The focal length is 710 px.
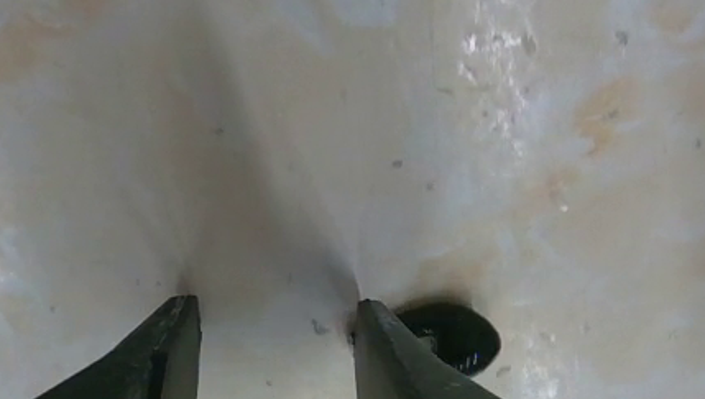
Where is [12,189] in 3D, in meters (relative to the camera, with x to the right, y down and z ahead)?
(-0.065, -0.002, 0.129)

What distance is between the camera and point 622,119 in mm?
149

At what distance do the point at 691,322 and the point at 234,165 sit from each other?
11.5 cm

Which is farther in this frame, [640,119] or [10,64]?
[640,119]

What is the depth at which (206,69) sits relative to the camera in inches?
5.03

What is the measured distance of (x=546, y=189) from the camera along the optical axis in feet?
0.50

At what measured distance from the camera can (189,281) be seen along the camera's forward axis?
14.5 cm

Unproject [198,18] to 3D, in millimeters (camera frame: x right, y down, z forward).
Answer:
(-27, -32, 124)

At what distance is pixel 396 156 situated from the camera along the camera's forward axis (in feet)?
0.47

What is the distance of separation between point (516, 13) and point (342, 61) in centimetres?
3.3

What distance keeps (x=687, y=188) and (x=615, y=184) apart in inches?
0.65

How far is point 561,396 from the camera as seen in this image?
177 millimetres

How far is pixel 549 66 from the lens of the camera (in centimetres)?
14.1

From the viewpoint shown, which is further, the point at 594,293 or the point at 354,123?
the point at 594,293

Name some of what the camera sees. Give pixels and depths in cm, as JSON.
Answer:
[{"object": "earbud", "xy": [449, 335], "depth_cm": 15.7}]

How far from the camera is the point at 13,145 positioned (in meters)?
0.13

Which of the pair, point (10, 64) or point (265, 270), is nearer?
point (10, 64)

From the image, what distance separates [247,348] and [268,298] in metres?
0.01
